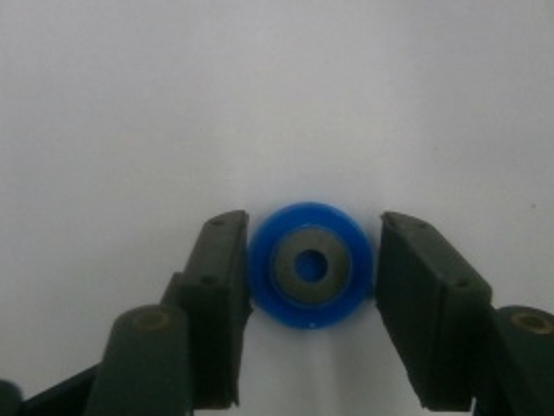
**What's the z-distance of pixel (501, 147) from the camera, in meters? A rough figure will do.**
approx. 0.11m

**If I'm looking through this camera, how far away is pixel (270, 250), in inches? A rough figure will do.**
approx. 4in

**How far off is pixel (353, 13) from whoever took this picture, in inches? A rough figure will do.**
approx. 4in

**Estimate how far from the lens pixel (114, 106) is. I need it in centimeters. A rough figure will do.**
approx. 11cm

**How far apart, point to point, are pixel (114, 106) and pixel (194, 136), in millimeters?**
approx. 22mm

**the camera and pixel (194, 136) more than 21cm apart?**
no

